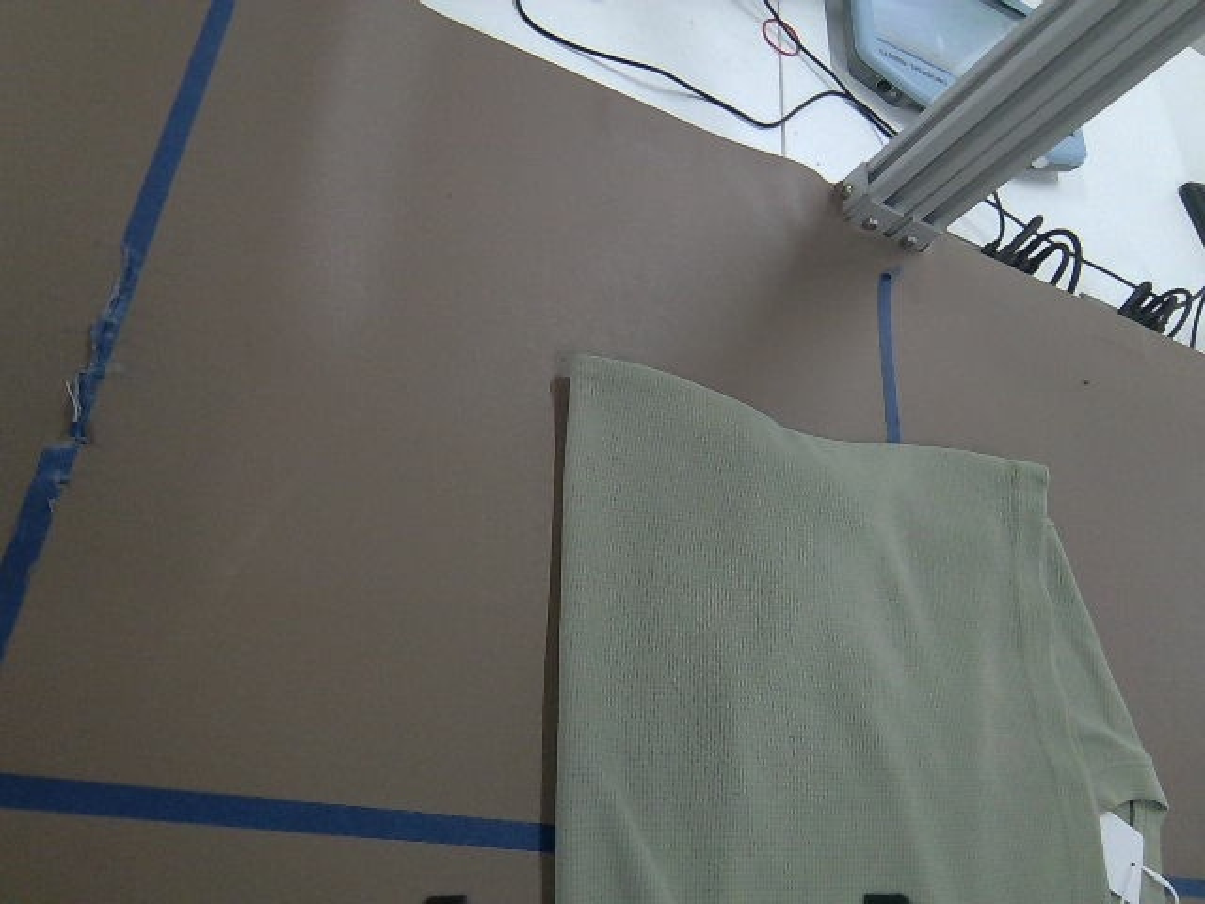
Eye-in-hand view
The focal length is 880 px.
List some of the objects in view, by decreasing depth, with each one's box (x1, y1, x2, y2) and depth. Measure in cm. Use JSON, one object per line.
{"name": "black cable", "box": [1158, 288, 1192, 333], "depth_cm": 78.8}
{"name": "black cable", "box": [1118, 281, 1154, 328], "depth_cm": 78.6}
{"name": "black cable", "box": [994, 215, 1043, 267], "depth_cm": 73.0}
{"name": "green cloth", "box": [557, 358, 1165, 904], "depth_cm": 41.8}

